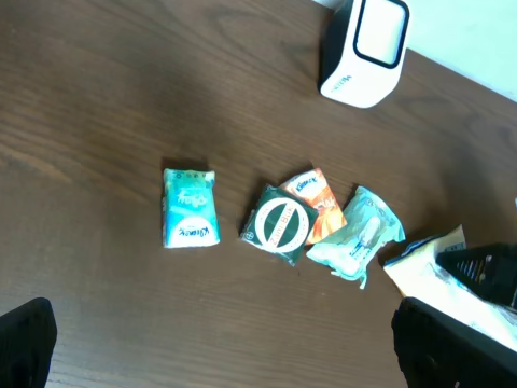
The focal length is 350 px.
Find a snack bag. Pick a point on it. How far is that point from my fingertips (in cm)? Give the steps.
Where the fingertips would meet: pixel (218, 318), depth ≈ 9.5 cm
Snack bag: pixel (308, 186), depth ≈ 38.9 cm
Ahead = object depth - fingertip depth = 38.9 - 9.5 = 29.4 cm
Right of the fingertips ≈ 9.7 cm
Down from the fingertips ≈ -4.2 cm
Straight-line distance = √(ahead² + right² + down²) = √(29.4² + 9.7² + (-4.2)²) = 31.2 cm
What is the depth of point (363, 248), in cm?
38.4
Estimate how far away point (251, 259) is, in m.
0.379
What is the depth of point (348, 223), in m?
0.398
